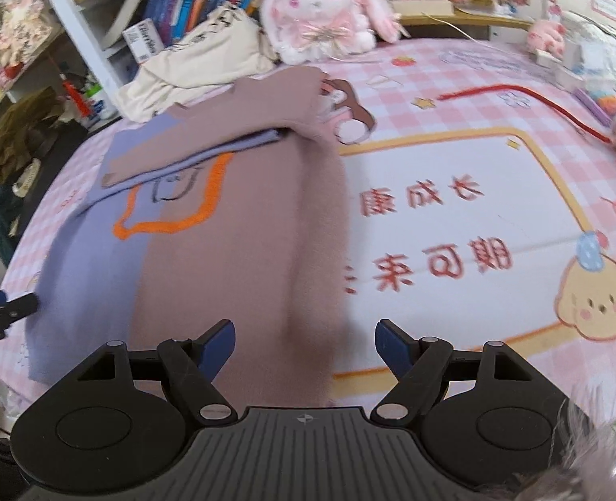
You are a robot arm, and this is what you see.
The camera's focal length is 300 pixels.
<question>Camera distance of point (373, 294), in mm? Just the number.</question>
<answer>183</answer>
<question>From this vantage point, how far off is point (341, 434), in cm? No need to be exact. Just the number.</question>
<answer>5</answer>
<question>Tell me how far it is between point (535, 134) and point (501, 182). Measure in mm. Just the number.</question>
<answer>100</answer>
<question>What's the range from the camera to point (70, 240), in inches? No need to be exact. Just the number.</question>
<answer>12</answer>
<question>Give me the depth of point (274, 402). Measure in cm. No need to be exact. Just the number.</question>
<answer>15</answer>
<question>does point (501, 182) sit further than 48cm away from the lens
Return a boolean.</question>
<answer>False</answer>
